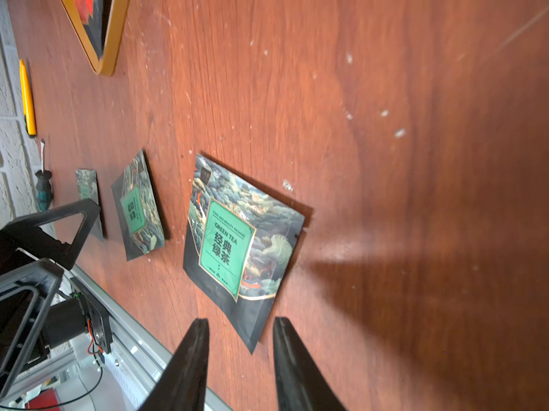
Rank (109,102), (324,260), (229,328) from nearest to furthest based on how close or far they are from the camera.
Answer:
(324,260)
(229,328)
(109,102)

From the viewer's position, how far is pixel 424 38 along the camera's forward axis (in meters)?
0.077

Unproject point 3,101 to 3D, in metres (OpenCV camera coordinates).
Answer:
(-0.657, -0.236, 0.468)

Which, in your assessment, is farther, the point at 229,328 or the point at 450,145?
the point at 229,328

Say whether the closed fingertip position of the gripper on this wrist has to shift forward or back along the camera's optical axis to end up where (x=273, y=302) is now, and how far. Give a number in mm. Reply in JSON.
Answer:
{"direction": "forward", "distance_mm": 34}

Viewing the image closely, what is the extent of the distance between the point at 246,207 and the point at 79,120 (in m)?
0.284

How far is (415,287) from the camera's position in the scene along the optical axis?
91 mm

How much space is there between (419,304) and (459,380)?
0.99 inches

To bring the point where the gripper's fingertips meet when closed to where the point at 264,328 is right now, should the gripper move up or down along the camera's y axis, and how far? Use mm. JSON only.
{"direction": "down", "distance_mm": 18}

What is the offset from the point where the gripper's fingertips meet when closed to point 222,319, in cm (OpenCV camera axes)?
(-2.4, 2.5, 6.3)

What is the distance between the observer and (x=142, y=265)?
220 mm

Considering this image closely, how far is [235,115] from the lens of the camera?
122mm

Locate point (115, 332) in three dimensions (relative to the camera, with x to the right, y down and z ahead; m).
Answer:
(-0.232, 0.173, 0.310)

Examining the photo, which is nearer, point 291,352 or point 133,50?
point 291,352

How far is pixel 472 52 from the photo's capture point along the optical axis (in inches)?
2.86

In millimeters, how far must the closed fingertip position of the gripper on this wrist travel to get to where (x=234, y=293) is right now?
50

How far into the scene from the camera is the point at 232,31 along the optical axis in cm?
11.3

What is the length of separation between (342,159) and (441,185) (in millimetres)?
32

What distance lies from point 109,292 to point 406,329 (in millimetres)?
360

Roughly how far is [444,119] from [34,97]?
0.655m

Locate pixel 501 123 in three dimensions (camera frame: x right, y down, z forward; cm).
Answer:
(6.1, -2.1, 7.3)

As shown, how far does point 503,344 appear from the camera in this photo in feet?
0.268

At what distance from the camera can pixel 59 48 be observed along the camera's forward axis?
0.256m

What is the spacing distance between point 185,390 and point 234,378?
12.3 centimetres

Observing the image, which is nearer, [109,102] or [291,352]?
[291,352]

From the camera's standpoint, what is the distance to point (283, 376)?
8.2cm

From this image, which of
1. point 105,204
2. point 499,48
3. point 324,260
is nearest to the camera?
point 499,48
